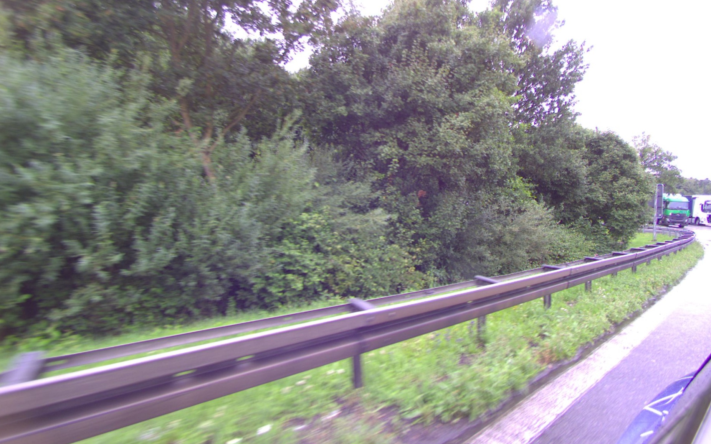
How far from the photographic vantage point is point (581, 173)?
20.1 metres

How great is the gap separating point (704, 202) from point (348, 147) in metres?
61.1

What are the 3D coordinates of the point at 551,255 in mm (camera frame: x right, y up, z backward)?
(8041, -1319, -15787)

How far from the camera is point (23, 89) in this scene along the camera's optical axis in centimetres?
428

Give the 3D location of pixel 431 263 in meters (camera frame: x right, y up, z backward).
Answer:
(2.18, -1.15, -10.99)

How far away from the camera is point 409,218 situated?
10.3 metres

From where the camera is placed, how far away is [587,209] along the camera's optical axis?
68.3ft

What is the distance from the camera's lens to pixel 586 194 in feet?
68.7

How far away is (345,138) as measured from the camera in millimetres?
11279

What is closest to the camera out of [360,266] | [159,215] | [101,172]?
[101,172]

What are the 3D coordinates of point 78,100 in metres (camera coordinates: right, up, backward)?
(-3.63, 1.53, -4.94)

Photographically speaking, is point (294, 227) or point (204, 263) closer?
point (204, 263)

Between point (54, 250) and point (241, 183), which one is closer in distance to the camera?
point (54, 250)

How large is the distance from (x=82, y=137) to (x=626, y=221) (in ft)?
76.1

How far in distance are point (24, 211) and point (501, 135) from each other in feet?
37.8

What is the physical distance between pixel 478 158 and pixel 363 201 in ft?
15.3

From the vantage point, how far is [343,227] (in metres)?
9.12

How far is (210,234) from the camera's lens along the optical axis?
20.1 feet

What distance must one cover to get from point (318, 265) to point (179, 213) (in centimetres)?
299

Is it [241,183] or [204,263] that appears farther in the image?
[241,183]

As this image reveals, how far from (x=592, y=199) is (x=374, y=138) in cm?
1630

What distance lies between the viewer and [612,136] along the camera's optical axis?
2142 cm

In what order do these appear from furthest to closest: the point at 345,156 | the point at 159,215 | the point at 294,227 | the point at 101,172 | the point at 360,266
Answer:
the point at 345,156 → the point at 360,266 → the point at 294,227 → the point at 159,215 → the point at 101,172
